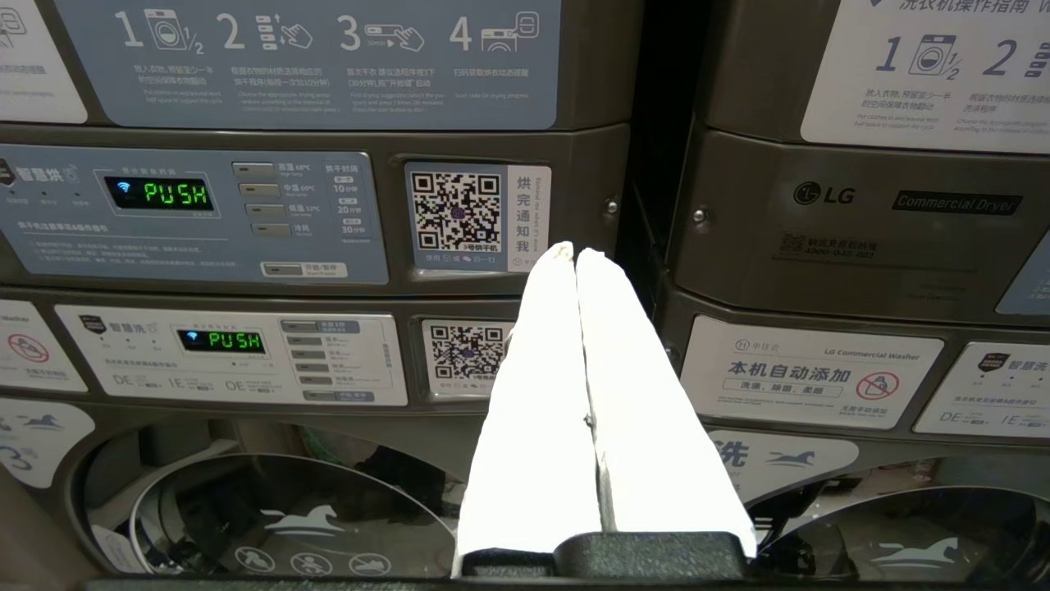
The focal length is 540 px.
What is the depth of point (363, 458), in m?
0.568
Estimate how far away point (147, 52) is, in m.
0.318
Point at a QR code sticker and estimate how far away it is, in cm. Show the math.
Position in the image: (457, 198)
Opposite edges: (414, 210), (501, 213)
Apparent span = sqrt((501 - 414)^2 + (213 - 210)^2) = 87 px
Actual span ≈ 6.2 cm
Depth = focal length * actual span / apparent span = 540 * 6.2 / 87 = 38.5 cm
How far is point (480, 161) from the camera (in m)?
0.362
